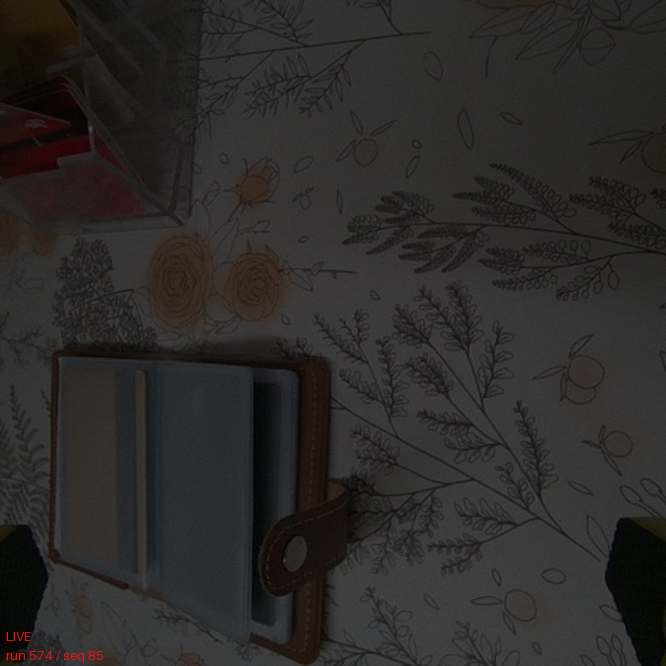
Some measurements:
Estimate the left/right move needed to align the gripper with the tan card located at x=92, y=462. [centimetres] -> left by 10.2 cm
